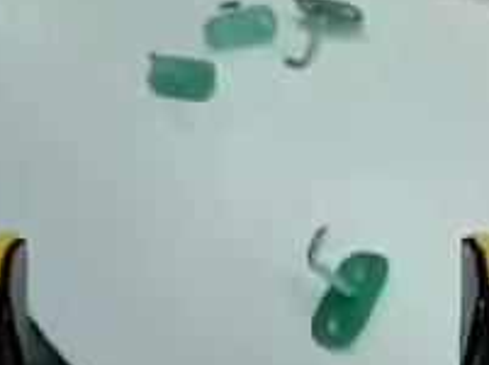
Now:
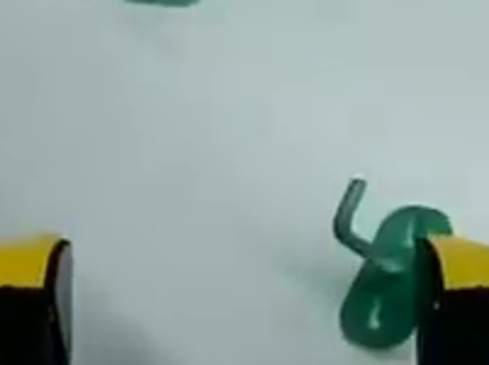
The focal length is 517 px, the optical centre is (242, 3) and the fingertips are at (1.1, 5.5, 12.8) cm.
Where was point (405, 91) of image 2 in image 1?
[363, 172]
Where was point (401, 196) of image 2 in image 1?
[358, 243]
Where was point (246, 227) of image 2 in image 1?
[245, 264]
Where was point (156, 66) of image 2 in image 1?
[174, 147]
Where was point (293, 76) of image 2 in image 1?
[280, 159]
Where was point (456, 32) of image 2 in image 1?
[405, 132]
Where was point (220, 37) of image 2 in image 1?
[222, 129]
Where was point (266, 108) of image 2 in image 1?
[259, 181]
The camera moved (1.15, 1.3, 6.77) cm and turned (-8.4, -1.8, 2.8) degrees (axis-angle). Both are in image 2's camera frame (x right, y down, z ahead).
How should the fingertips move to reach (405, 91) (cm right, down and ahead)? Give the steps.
In image 1: (363, 172)
Lens distortion: too large to triangulate
Depth: about 16.7 cm
Right of the camera: about 5.5 cm
Down from the camera: about 3.0 cm
Offset = (right, down, depth) - fingertips = (5.5, 3.0, 16.7) - (1.1, 5.5, 12.8) = (4.4, -2.5, 3.9) cm
Is that point where the fingertips would close? no
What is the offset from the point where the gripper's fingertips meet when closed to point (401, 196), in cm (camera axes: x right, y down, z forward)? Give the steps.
In image 1: (358, 243)
Lens distortion: too large to triangulate
Depth: about 14.4 cm
Right of the camera: about 4.8 cm
Down from the camera: about 5.8 cm
Offset = (right, down, depth) - fingertips = (4.8, 5.8, 14.4) - (1.1, 5.5, 12.8) = (3.7, 0.3, 1.6) cm
Is that point where the fingertips would close? no
